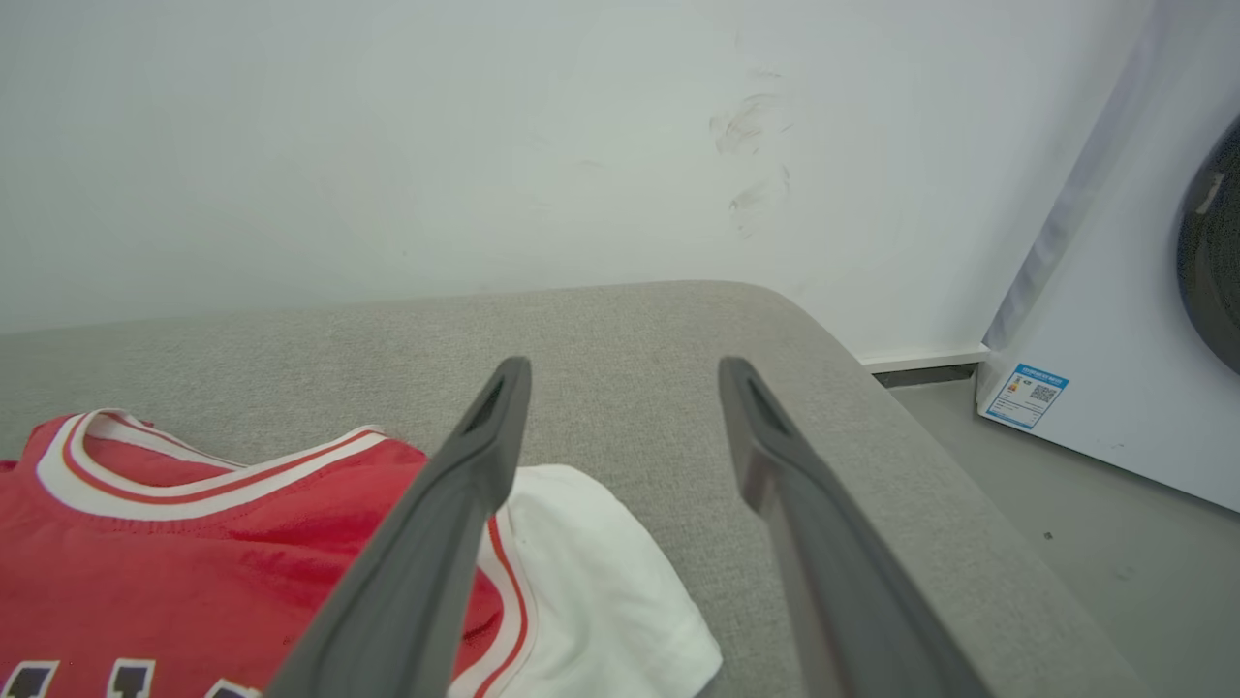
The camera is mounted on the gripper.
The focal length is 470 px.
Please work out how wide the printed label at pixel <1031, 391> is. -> 7.4 centimeters
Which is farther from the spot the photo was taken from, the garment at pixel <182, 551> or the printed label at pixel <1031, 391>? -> The printed label
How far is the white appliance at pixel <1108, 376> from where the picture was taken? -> 65.9 centimeters
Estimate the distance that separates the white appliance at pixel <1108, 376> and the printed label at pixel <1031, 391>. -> 9.8 centimeters
